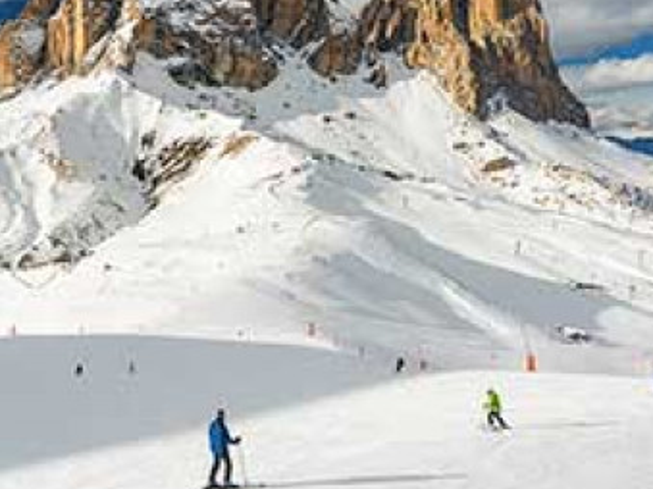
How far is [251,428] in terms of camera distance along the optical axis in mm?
33014

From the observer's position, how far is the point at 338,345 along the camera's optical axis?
178 ft

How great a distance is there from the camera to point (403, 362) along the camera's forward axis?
50186 millimetres

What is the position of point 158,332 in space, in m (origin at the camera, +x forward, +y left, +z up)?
(59.03, 8.96, -4.71)

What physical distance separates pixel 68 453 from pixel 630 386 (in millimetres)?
19030

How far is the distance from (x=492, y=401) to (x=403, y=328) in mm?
40440

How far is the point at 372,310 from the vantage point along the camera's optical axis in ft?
263

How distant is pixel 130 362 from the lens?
4336 cm

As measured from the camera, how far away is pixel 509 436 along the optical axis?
90.2 ft

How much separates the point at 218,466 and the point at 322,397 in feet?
53.0

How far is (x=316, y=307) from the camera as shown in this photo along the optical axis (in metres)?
74.5

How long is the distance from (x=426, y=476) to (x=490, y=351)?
144 feet

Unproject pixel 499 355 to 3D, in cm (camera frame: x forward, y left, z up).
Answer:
(6530, -1005, -645)

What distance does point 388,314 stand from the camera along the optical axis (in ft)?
262

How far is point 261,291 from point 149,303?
25.4 ft

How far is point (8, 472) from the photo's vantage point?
93.3 feet

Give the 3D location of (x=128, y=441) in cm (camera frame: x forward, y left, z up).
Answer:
(3215, 578, -576)

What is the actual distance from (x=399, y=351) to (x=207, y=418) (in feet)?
79.7

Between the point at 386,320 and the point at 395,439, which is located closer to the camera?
the point at 395,439
